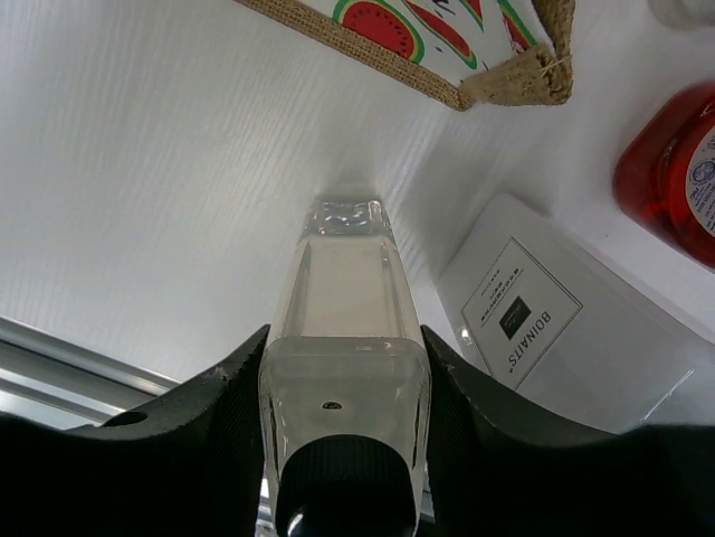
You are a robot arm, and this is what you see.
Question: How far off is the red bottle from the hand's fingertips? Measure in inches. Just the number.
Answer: 7.2

